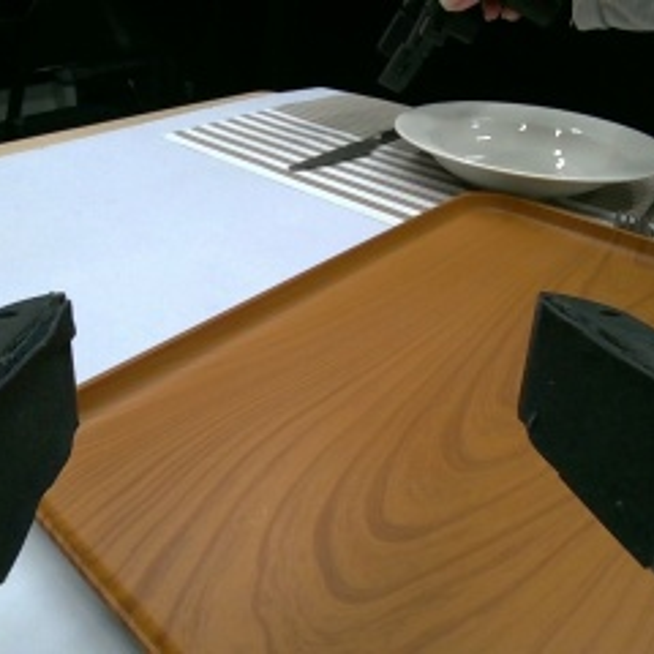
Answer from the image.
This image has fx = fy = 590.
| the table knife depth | 54 cm |
